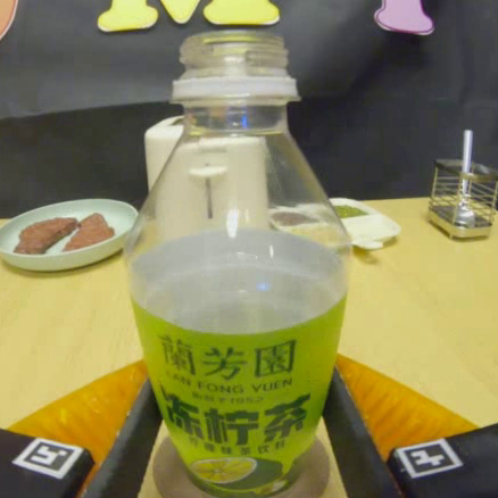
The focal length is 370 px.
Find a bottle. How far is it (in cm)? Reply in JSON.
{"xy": [234, 241], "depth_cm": 8.6}
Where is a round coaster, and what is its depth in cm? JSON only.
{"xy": [174, 486], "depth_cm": 12.5}
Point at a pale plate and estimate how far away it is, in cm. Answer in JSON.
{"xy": [52, 262], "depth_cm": 35.3}
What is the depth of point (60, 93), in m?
0.548
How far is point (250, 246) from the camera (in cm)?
8.6
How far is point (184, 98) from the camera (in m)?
0.092
